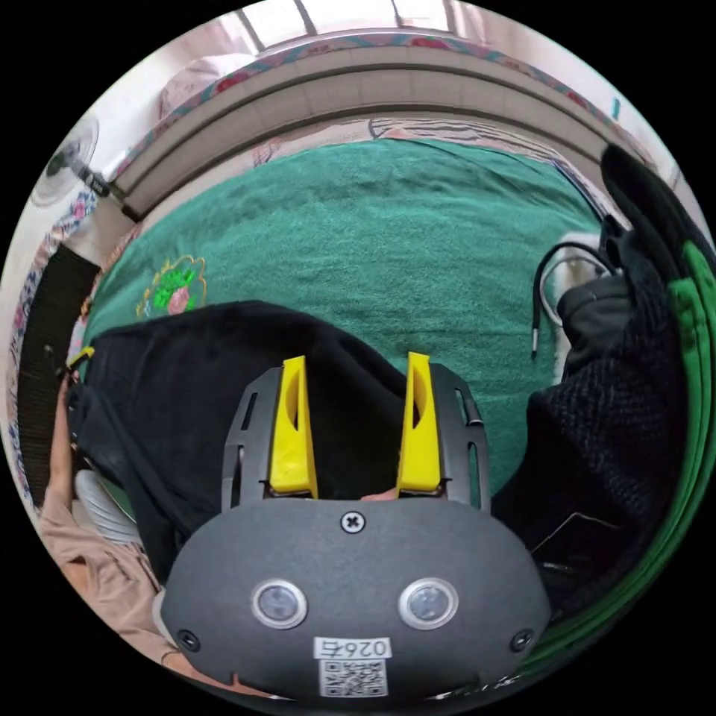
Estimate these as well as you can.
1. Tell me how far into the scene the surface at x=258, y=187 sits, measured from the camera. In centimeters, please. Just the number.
64.0
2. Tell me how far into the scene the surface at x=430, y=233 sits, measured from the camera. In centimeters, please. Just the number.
48.8
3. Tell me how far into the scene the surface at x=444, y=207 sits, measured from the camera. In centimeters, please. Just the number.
49.9
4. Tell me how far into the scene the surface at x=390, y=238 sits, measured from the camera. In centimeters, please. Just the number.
50.1
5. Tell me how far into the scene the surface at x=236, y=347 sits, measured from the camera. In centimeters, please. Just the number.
50.1
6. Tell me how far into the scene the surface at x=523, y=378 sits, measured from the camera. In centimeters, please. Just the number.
39.4
